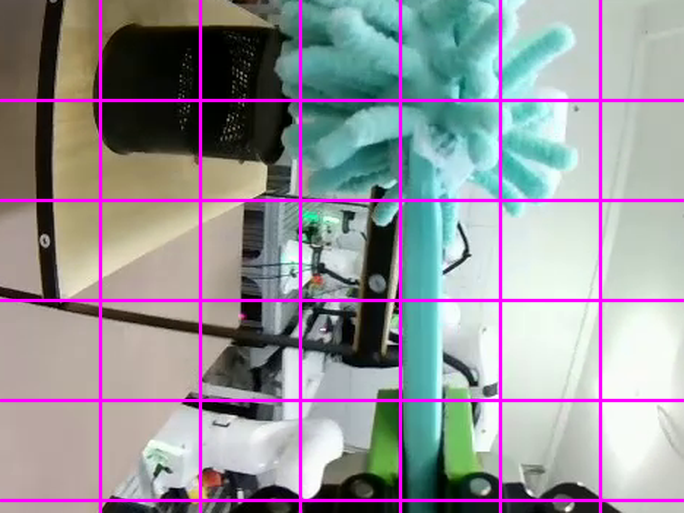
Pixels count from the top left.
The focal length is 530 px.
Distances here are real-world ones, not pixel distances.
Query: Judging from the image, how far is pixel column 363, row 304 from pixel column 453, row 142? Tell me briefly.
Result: Somewhere around 0.13 m.
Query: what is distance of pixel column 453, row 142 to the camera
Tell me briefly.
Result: Roughly 0.13 m.
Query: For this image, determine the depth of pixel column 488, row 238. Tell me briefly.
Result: That's 3.33 m.
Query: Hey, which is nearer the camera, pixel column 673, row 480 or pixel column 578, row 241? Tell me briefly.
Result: Closer: pixel column 673, row 480
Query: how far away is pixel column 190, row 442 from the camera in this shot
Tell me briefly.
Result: Roughly 0.97 m from the viewpoint.
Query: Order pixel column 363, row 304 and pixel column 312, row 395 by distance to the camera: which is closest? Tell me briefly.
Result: Pixel column 363, row 304 is closest.
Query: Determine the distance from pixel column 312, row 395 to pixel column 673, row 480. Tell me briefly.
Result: I get 1.98 m.
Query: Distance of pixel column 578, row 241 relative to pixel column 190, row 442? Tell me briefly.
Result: The distance is about 2.97 m.
